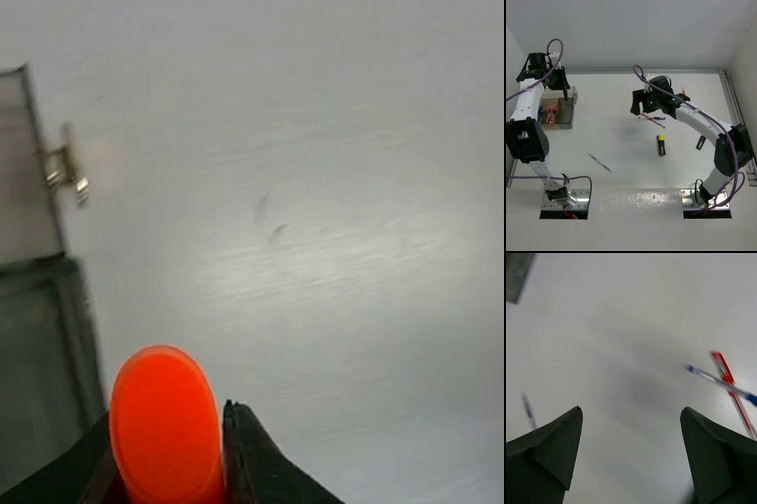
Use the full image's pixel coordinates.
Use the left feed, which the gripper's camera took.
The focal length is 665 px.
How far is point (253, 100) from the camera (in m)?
0.35
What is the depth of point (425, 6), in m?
0.37
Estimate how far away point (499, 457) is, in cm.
40.1
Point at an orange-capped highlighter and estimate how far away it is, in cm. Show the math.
Pixel: (164, 493)
Endpoints: (119, 469), (222, 454)
Size in pixels = √((222 - 119)² + (469 - 454)²) = 104 px
True size ≈ 1.6 cm
Distance from the camera = focal length × true size / size in pixels = 665 × 1.6 / 104 = 10.2 cm
